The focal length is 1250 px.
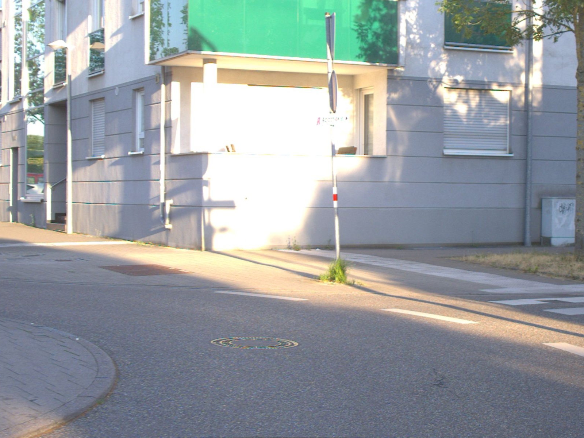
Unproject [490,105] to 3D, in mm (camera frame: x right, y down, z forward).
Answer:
(4041, -2302, 25577)

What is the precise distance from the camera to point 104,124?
29.2m

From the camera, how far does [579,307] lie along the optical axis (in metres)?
15.9

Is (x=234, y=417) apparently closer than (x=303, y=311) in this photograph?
Yes

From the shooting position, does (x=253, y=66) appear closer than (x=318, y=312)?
No

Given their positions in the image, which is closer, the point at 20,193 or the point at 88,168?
the point at 88,168

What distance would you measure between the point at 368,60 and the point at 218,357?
13.4 metres

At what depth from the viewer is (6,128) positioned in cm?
3896

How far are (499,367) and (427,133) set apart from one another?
46.4ft

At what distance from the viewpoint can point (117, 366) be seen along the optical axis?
10402 mm

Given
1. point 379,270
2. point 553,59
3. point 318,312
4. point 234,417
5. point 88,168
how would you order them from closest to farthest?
point 234,417, point 318,312, point 379,270, point 553,59, point 88,168

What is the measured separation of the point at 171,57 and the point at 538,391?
14.8 meters

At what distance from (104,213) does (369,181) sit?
7545mm

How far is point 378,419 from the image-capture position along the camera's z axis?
8332 mm

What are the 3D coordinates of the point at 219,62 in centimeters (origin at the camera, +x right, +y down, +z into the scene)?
(-128, -275, 2206)

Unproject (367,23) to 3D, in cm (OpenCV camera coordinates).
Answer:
(142, -365, 2348)

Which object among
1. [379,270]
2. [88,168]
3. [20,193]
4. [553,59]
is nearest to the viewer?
[379,270]

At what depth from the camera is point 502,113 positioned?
2576 centimetres

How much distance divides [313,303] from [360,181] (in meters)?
8.17

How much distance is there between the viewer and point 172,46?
75.9ft

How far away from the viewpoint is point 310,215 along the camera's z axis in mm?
23513

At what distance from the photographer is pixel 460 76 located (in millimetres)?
25069

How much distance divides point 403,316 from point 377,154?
11.6m
